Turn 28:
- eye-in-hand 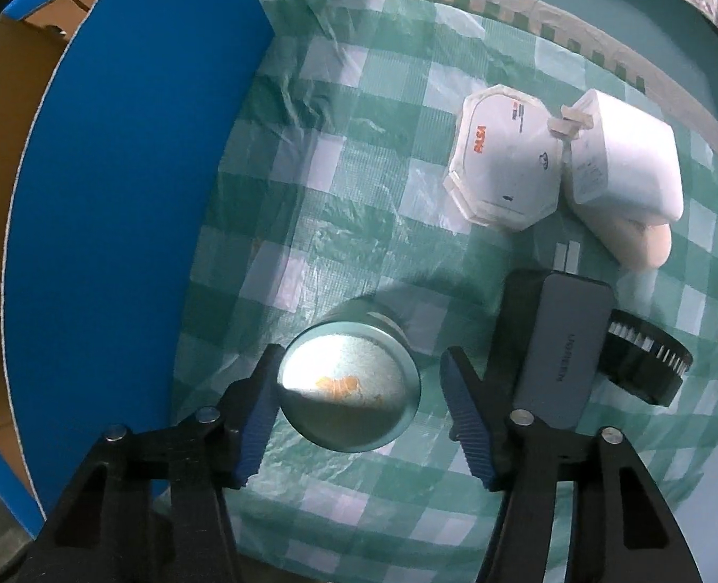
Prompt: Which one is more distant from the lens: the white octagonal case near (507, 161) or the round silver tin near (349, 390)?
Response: white octagonal case

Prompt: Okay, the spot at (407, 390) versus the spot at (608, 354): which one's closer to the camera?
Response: spot at (407, 390)

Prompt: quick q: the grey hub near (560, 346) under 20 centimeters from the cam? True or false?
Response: true

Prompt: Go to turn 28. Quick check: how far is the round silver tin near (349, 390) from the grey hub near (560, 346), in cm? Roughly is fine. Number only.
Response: 8

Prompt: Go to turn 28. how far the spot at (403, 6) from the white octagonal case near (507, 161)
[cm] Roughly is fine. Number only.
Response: 11

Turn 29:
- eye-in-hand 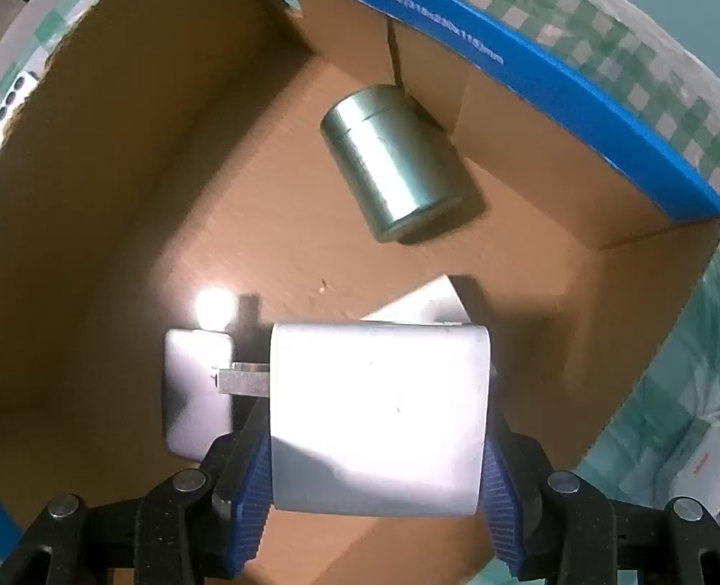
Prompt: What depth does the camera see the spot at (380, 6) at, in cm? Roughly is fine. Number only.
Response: 13

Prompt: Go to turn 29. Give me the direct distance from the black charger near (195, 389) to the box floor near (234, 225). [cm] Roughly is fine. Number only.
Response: 9

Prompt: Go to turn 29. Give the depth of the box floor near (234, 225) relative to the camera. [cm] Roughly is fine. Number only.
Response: 22

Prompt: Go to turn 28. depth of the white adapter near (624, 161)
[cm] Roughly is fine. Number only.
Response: 8

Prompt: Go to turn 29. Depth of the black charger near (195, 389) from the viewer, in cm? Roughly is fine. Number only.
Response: 19

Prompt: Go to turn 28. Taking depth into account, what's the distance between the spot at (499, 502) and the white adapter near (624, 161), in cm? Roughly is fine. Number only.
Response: 19

